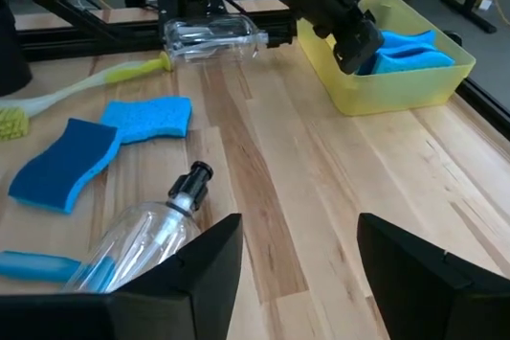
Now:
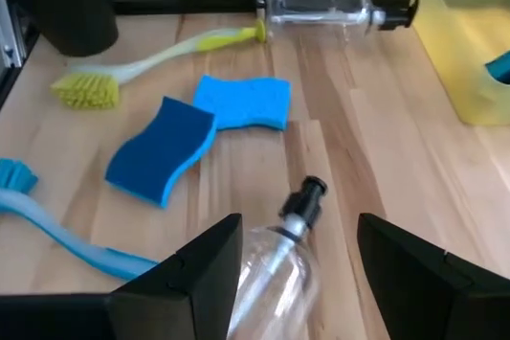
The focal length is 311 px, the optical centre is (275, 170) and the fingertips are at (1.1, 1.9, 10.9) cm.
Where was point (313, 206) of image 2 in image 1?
[199, 186]
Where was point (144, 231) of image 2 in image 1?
[48, 234]
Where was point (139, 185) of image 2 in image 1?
[42, 196]
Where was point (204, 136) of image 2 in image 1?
[107, 146]
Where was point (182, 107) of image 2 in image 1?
[86, 125]
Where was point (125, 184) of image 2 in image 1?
[29, 197]
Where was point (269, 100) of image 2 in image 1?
[170, 113]
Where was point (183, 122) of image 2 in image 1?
[87, 137]
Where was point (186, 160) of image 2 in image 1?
[89, 168]
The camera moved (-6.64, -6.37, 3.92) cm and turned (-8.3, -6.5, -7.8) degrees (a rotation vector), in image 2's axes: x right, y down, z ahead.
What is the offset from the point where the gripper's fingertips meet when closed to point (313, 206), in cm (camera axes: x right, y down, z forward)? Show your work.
In image 1: (199, 186)
Lens distortion: small
Without the rotation = (199, 186) rotated by (8.3, 6.5, 7.8) degrees = (237, 133)
Shift in x = 237 - 313 = -76 px
Pixels from centre = 237 - 275 = -38 px
Depth = (focal length · move right - pixels from centre · move ahead) / shift = (311 · (-6.64) - (-38) · 3.92) / (-76) = (-2065.04 - (-148.96)) / (-76) = -1916.08 / (-76) = 25.2 cm
Right of the camera = (x - centre x) · depth / focal length = (313 - 275) · 25.2 / 311 = 3.1 cm
Down from the camera = (y - centre y) · depth / focal length = (206 - 170) · 25.2 / 311 = 2.9 cm
Offset = (right, down, depth) - fingertips = (3.1, 2.9, 25.2) - (1.1, 1.9, 10.9) = (2.0, 1.0, 14.3) cm
Would the fingertips close on that exact spot? no
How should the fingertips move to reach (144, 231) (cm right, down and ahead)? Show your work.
In image 1: (48, 234)
Lens distortion: small
Without the rotation = (48, 234) rotated by (8.3, 6.5, 7.8) degrees = (97, 159)
Shift in y = 159 - 231 = -72 px
Pixels from centre = 159 - 170 = -11 px
Depth = (focal length · move down - pixels from centre · move ahead) / shift = (311 · (-6.37) - (-11) · 3.92) / (-72) = (-1981.07 - (-43.12)) / (-72) = -1937.95 / (-72) = 26.9 cm
Right of the camera ≈ -11.5 cm
Down from the camera ≈ 5.3 cm
Offset = (right, down, depth) - fingertips = (-11.5, 5.3, 26.9) - (1.1, 1.9, 10.9) = (-12.6, 3.4, 16.0) cm
Would the fingertips close on that exact spot? no
